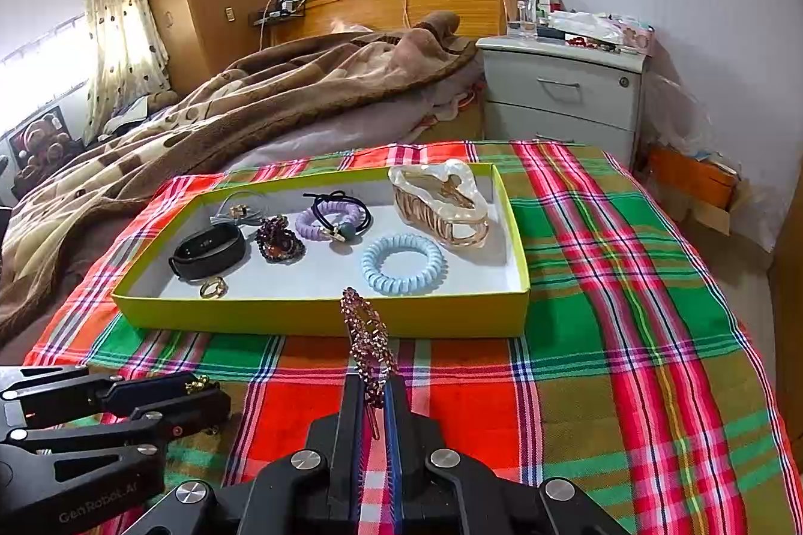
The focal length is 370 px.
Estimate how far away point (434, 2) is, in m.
1.033
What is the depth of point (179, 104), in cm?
115.7
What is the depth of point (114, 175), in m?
0.735
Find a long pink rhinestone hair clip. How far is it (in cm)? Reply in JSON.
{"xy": [366, 339], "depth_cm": 14.3}
